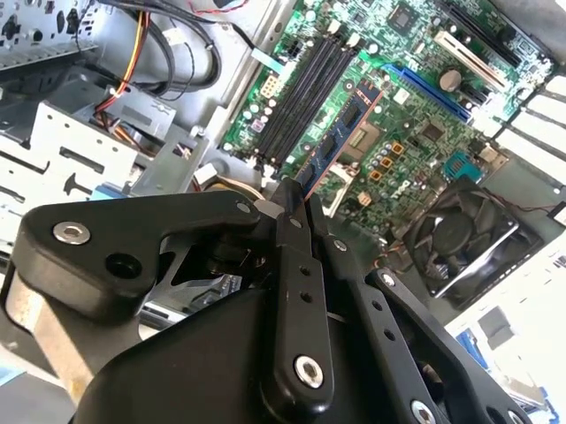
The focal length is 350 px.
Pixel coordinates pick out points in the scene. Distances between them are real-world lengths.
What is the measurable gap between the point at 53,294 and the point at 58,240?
1.0 centimetres

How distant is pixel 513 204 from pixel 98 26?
16.18 inches

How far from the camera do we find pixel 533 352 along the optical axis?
0.581 meters

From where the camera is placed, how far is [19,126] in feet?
0.758

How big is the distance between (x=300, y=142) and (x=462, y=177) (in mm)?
164

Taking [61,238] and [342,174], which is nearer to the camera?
[61,238]

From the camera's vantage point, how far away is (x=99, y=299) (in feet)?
0.214

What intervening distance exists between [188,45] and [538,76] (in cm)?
34.0

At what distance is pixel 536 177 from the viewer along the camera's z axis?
304 mm

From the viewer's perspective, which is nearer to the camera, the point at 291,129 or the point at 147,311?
the point at 147,311

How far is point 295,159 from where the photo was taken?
38.3cm

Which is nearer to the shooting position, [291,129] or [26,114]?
[26,114]

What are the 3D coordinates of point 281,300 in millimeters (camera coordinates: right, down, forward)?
(0, 20, 78)

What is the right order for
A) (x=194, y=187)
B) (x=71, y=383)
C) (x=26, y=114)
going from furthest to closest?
(x=194, y=187) > (x=26, y=114) > (x=71, y=383)

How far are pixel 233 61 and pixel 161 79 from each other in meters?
0.073

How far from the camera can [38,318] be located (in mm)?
69

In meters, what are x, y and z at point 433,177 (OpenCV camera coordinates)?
(0.172, -0.038, 0.394)

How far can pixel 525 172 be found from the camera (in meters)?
0.315

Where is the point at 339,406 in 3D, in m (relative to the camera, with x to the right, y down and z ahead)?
(0.011, 0.038, 0.067)

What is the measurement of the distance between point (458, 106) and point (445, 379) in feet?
1.076

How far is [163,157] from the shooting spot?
0.302 metres

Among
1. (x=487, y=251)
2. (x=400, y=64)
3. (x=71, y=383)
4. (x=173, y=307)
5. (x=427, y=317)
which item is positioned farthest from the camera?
(x=400, y=64)

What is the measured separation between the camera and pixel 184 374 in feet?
0.196
